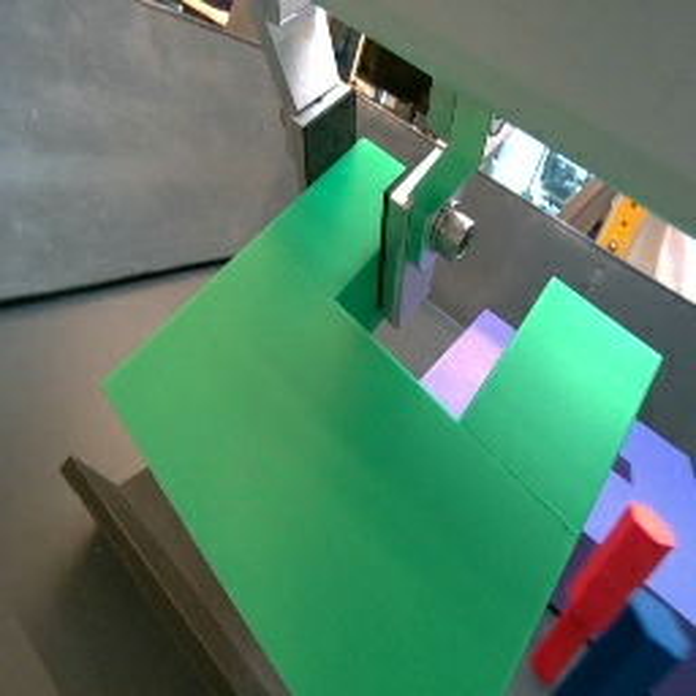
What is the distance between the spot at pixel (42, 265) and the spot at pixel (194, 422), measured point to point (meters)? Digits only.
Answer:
0.280
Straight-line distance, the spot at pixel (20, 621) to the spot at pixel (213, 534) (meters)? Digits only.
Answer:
0.147
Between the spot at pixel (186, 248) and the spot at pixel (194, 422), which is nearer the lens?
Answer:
spot at pixel (194, 422)
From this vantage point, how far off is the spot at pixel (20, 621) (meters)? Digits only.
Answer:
0.175
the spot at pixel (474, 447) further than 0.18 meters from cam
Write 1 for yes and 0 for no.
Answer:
0
